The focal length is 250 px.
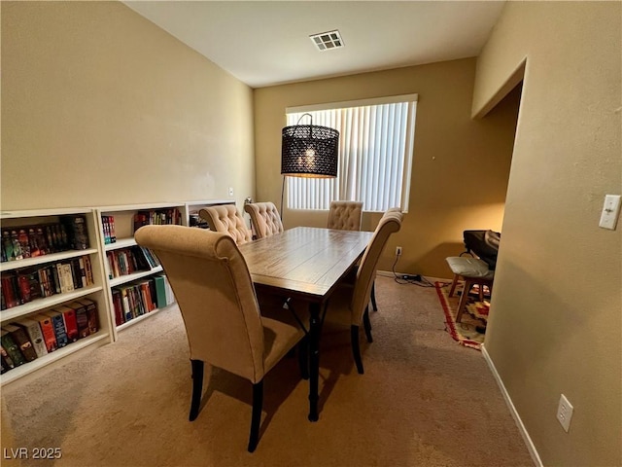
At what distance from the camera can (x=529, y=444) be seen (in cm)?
119

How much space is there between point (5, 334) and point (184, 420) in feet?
4.07

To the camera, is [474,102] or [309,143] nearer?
[309,143]

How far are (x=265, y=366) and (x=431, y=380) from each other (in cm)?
114

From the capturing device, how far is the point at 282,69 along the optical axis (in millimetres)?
3262

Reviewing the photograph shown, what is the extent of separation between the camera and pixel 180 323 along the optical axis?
2264mm

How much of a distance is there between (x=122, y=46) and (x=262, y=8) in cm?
123

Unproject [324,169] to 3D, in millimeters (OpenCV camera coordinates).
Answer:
(119, -576, 2287)

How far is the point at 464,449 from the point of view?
1193 millimetres

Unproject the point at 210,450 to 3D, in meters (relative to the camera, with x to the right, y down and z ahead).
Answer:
(-0.46, 1.00, 1.17)

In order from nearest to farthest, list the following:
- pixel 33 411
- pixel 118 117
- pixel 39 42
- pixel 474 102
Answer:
pixel 33 411
pixel 39 42
pixel 118 117
pixel 474 102

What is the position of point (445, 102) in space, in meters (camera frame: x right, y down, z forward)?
(1.62, -1.57, 3.04)

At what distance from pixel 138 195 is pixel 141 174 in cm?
19

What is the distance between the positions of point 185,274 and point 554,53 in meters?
2.00

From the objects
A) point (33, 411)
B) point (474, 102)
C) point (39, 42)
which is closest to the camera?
point (33, 411)

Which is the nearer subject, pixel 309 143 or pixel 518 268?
pixel 518 268

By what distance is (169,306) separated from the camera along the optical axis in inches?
101

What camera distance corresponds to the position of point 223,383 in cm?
158

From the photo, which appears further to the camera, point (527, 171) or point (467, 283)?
point (467, 283)

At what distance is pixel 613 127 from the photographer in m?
0.87

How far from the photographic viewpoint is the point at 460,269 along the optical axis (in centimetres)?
231

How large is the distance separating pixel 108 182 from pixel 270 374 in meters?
2.01

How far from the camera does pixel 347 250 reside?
6.29 ft
